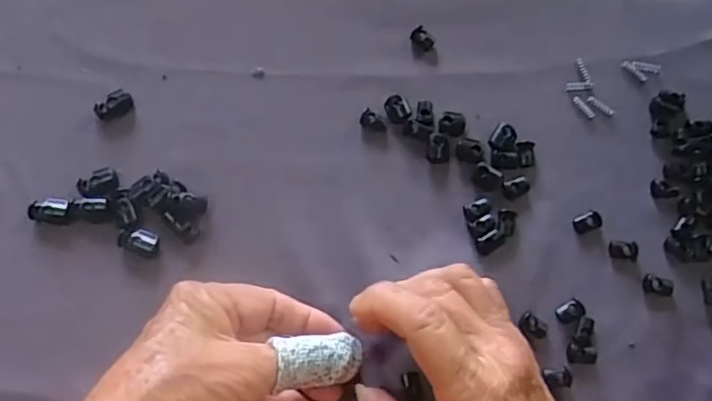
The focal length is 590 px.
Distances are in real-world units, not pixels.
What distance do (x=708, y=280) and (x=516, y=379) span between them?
0.471ft

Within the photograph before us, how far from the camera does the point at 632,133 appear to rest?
33.5 centimetres

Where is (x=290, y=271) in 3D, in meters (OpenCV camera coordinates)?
(-0.036, 0.038, 0.321)

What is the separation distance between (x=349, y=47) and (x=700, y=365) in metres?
0.256

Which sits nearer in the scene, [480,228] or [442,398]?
[442,398]

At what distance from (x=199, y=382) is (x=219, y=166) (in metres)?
0.131

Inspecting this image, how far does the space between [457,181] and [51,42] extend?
24.5 centimetres

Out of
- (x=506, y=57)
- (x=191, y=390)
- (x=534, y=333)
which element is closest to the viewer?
(x=191, y=390)

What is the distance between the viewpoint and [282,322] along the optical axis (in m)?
0.293

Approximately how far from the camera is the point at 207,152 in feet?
1.092

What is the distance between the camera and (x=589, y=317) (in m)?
0.311

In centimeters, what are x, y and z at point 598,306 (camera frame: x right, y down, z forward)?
(12.8, 5.6, 31.4)

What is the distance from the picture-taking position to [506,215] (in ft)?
1.060

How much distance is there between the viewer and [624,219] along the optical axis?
323 millimetres

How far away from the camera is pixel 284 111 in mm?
341

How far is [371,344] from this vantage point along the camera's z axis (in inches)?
12.11

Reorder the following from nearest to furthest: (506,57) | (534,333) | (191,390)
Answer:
1. (191,390)
2. (534,333)
3. (506,57)

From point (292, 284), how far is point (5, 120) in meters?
0.184

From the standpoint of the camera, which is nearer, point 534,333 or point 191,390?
point 191,390

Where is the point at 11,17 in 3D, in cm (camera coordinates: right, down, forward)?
(-20.1, -10.6, 34.6)

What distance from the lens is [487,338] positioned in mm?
257

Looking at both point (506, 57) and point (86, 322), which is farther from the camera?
point (506, 57)

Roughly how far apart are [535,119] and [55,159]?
0.268 metres
